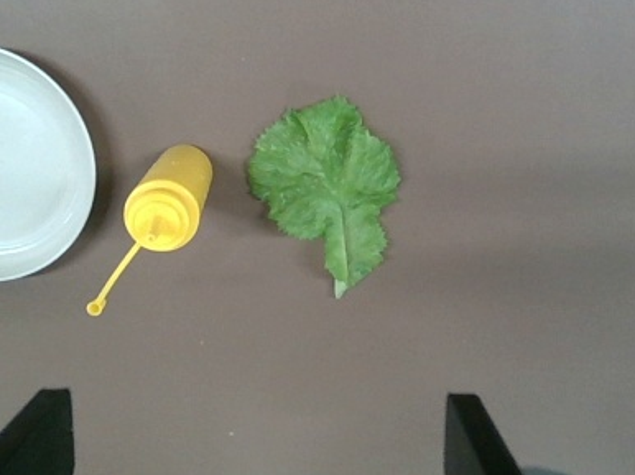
On a slide of this picture viewed from its reverse side, which way from the leaf is the yellow squeeze bottle at (165, 202), right or left?
right
If the image were mirrored left to right before planning, on which side, right or left, would the yellow squeeze bottle at (165, 202) appear?
right
